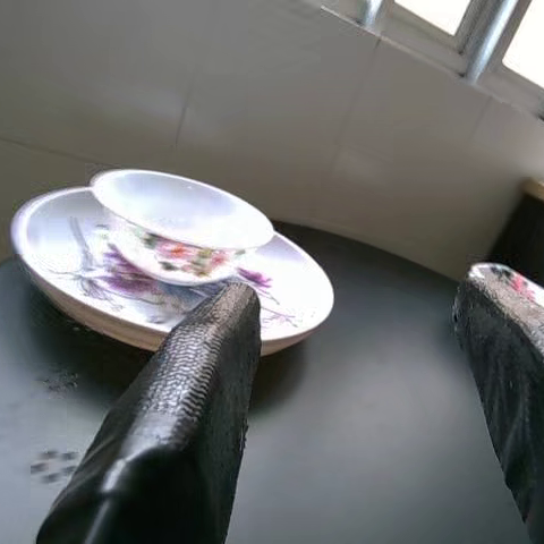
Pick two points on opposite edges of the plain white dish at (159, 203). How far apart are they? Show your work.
Real size ≈ 13.2 cm
Endpoints: (92, 187), (273, 232)
Apparent size = √((273 - 92)² + (232 - 187)²) = 187 px
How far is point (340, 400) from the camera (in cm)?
33.5
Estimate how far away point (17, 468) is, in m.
0.189
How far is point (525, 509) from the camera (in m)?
0.070
